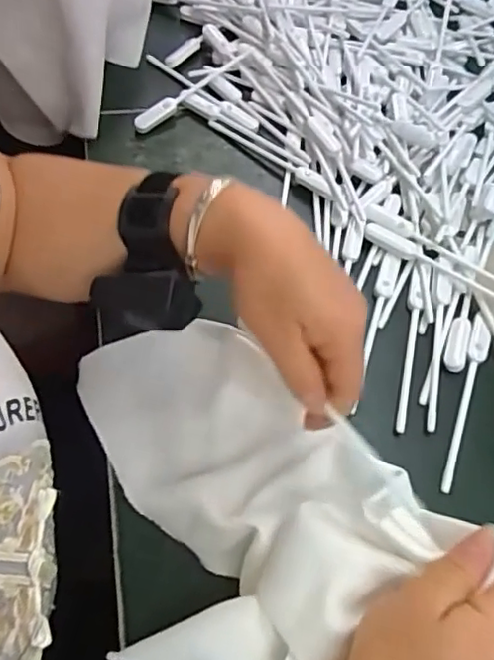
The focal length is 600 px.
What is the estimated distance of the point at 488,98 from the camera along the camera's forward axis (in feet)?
1.88

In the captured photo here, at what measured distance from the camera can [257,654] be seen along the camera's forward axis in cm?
33.4

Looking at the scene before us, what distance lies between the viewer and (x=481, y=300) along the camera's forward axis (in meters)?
0.47

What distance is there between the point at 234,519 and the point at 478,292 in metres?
0.25

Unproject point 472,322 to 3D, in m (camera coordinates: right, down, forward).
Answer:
(0.173, -0.007, 0.469)

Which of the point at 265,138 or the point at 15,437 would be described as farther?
the point at 265,138

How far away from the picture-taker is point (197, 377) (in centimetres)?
42.8

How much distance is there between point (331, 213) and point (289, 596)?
11.59 inches

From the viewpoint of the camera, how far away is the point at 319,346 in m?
0.32

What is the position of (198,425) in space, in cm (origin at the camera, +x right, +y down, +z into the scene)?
(-3.2, 6.3, 41.3)

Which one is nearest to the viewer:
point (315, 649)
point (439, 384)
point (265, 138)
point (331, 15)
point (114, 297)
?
point (315, 649)

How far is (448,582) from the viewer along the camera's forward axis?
32.0 centimetres

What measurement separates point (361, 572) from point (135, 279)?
0.660 feet

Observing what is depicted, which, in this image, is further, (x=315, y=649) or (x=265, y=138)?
(x=265, y=138)

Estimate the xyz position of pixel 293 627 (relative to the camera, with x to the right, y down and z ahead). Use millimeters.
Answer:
(24, 153, 333)

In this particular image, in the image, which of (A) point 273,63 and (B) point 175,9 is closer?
(A) point 273,63

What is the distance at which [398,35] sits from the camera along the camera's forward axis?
2.016 feet

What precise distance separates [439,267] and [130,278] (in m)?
0.25

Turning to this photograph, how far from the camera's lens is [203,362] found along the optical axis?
43.2 centimetres

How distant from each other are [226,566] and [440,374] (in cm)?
20.1

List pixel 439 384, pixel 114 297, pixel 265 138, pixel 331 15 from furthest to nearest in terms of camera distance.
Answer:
1. pixel 331 15
2. pixel 265 138
3. pixel 439 384
4. pixel 114 297

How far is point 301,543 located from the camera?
343 mm

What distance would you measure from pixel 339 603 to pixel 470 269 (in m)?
0.27
